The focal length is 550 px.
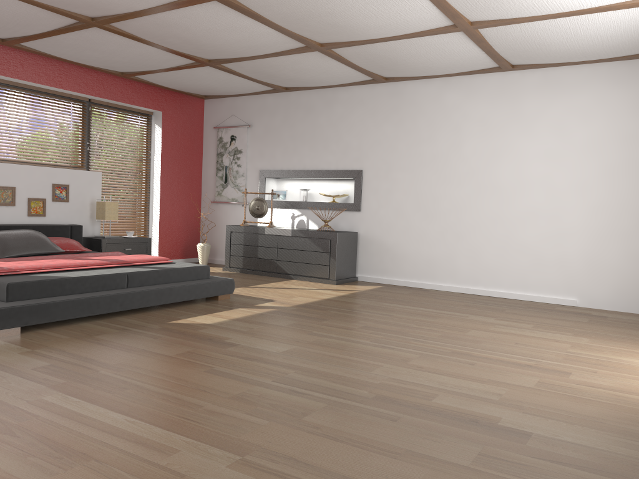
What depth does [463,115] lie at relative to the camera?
614 centimetres

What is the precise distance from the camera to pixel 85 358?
9.86 ft

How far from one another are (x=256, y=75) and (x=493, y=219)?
10.1 feet

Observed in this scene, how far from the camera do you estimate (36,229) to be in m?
5.84

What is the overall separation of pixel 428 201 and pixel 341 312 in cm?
228

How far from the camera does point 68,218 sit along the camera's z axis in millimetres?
6355

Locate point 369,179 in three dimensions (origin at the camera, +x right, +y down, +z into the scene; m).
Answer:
(0.61, -0.74, 6.78)

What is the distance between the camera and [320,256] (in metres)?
6.52

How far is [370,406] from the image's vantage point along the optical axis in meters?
2.44

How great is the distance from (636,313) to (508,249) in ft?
4.37

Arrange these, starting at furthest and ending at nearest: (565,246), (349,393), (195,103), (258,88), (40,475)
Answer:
1. (195,103)
2. (258,88)
3. (565,246)
4. (349,393)
5. (40,475)

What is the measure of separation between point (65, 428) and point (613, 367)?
296 centimetres

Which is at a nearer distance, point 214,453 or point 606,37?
point 214,453

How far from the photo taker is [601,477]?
1.87m

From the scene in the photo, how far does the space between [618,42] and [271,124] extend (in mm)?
4335

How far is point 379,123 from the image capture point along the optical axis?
6684 millimetres

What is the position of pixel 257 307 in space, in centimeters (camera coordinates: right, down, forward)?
(-53, 58, 473)

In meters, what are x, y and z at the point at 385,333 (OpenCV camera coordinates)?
(0.47, 0.67, 3.93)

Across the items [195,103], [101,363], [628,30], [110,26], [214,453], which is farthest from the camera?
[195,103]

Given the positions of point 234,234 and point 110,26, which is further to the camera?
point 234,234

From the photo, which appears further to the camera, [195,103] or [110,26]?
[195,103]

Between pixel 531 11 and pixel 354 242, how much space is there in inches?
134

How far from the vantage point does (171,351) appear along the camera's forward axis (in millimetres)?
3219
